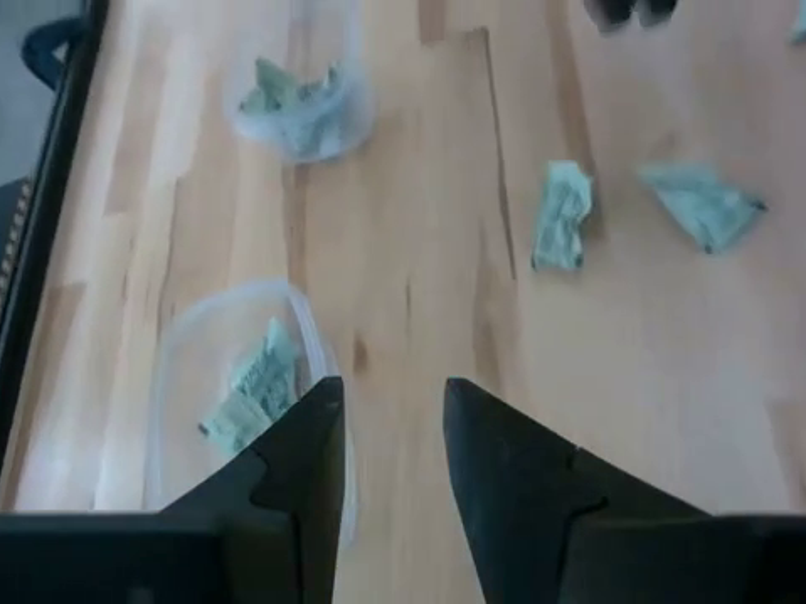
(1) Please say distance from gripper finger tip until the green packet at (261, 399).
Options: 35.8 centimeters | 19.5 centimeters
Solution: 19.5 centimeters
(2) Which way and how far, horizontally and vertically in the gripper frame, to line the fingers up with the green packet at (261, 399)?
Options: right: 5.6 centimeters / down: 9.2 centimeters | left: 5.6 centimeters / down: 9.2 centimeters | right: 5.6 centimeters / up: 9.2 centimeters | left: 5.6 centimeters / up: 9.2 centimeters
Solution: left: 5.6 centimeters / down: 9.2 centimeters
